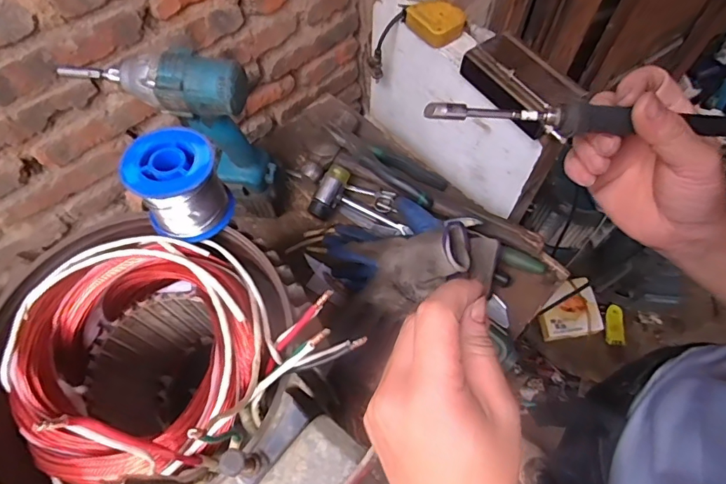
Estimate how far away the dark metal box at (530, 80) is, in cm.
62.5
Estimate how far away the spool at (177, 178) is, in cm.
36.3
